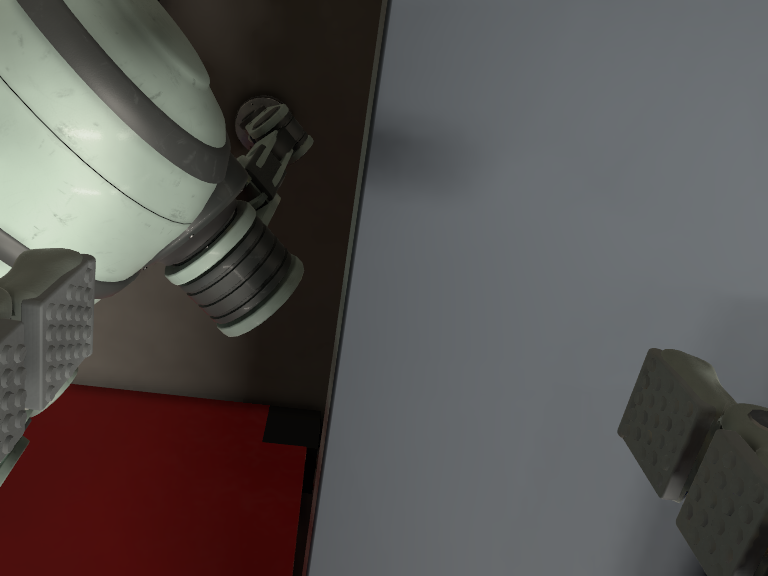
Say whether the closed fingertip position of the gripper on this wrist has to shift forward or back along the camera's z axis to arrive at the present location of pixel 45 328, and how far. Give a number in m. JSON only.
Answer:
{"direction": "back", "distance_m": 0.029}

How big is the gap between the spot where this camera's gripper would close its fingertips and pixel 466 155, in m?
0.155

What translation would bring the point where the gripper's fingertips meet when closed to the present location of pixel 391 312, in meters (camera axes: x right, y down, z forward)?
(0.006, -0.002, 0.161)

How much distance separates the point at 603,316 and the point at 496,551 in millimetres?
142

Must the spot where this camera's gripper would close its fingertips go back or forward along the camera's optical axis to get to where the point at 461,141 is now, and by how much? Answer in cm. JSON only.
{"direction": "forward", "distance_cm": 13.3}

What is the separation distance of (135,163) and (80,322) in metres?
0.340

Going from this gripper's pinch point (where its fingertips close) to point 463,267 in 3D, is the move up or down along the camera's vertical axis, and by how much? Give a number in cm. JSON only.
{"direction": "up", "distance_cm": 2.2}

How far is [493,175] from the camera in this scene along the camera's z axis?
28.8cm

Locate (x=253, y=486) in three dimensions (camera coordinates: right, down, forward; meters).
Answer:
(-0.207, 0.314, 1.101)

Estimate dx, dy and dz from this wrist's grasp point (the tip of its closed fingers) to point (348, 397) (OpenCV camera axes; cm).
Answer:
(-1.5, 3.9, 17.8)

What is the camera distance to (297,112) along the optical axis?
1.106m

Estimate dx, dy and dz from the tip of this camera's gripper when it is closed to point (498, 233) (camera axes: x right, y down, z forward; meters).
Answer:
(0.051, -0.036, 0.149)

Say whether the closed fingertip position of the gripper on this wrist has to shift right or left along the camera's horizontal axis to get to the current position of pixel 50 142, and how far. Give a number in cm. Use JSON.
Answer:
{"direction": "left", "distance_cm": 20.1}

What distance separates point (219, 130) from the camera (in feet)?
1.663

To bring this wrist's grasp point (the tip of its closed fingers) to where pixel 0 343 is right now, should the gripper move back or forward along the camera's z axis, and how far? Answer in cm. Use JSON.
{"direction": "back", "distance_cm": 4.5}

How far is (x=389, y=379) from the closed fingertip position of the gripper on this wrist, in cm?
17.8

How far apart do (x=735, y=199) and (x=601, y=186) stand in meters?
0.059

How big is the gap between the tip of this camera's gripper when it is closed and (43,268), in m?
0.066

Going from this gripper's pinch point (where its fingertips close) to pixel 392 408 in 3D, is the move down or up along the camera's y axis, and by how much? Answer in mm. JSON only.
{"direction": "down", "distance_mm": 44}

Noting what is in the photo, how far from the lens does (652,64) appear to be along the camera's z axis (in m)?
0.272
